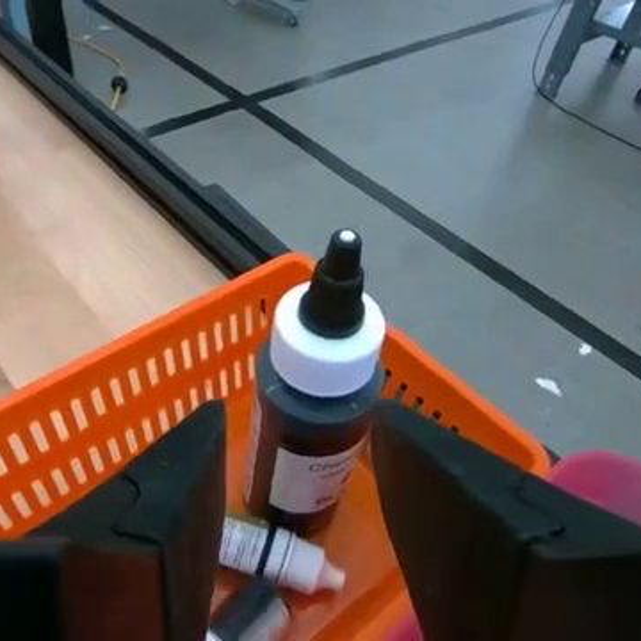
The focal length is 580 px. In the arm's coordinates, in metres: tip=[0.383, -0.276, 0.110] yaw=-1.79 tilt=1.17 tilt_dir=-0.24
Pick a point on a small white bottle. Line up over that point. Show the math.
Small white bottle: pixel (300, 568)
Where the gripper would land: (267, 600)
Error right in the image ≈ 0.010 m
Error up in the image ≈ 0.009 m
Image right, in the arm's axes = (cos(yaw), sin(yaw)) = (cos(-1.79), sin(-1.79)) = (-0.217, -0.976)
Image up, in the arm's axes = (-sin(yaw), cos(yaw)) = (0.976, -0.217)
Move = error right * image right + error up * image up = 0.010 * (-0.217, -0.976) + 0.009 * (0.976, -0.217) = (0.007, -0.012) m
Target = tip + move = (0.383, -0.276) + (0.007, -0.012) = (0.390, -0.288) m
Distance to move = sqrt(0.007^2 + (-0.012)^2) = 0.014 m
Already lined up (within 0.02 m)? 0.014 < 0.02, so yes
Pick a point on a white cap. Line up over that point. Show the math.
White cap: pixel (328, 365)
Where the gripper would land: (267, 600)
Error right in the image ≈ 0.010 m
Error up in the image ≈ 0.024 m
Image right, in the arm's axes = (cos(yaw), sin(yaw)) = (cos(-1.79), sin(-1.79)) = (-0.217, -0.976)
Image up, in the arm's axes = (-sin(yaw), cos(yaw)) = (0.976, -0.217)
Move = error right * image right + error up * image up = 0.010 * (-0.217, -0.976) + 0.024 * (0.976, -0.217) = (0.021, -0.015) m
Target = tip + move = (0.383, -0.276) + (0.021, -0.015) = (0.404, -0.291) m
Distance to move = sqrt(0.021^2 + (-0.015)^2) = 0.026 m
Already lined up (within 0.02 m)? 0.026 >= 0.02, so no
